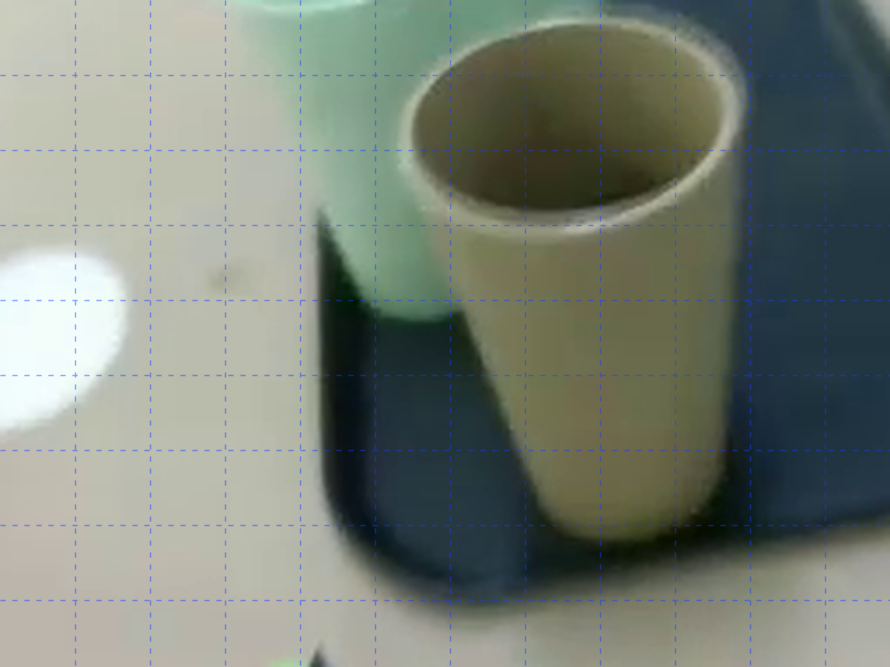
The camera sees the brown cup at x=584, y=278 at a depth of 305 mm.
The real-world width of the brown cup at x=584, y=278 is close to 77 mm.
